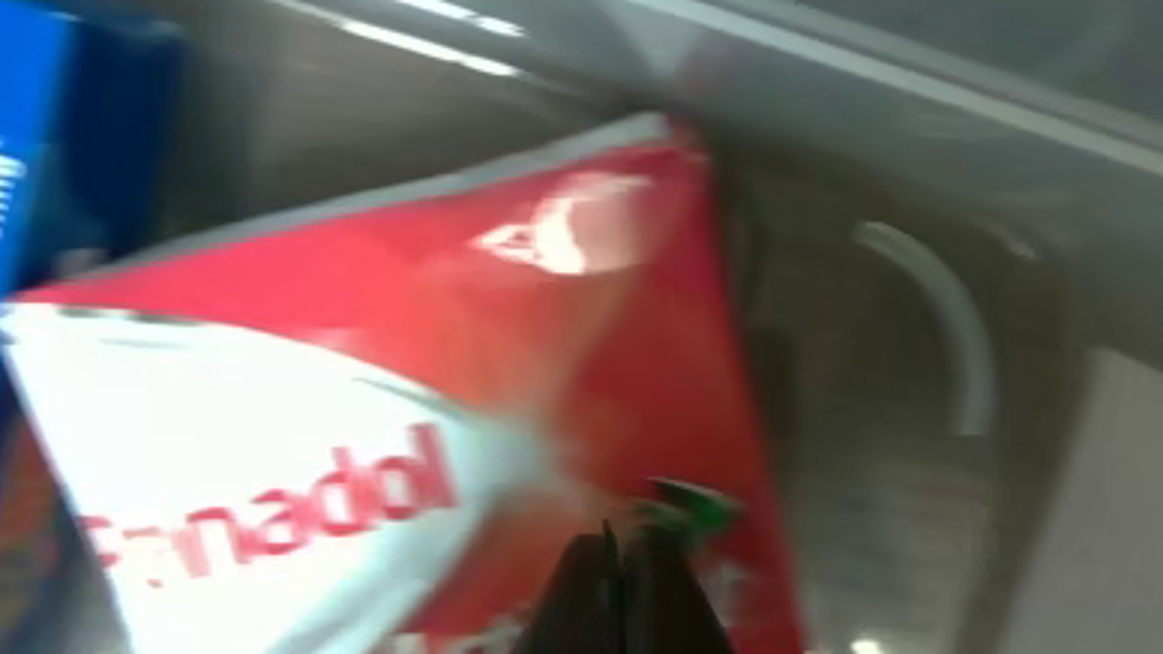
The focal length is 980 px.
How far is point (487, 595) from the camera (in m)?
0.100
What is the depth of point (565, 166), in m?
0.100
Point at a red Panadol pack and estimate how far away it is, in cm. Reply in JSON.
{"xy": [403, 379], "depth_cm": 9.9}
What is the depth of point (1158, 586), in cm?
13.2
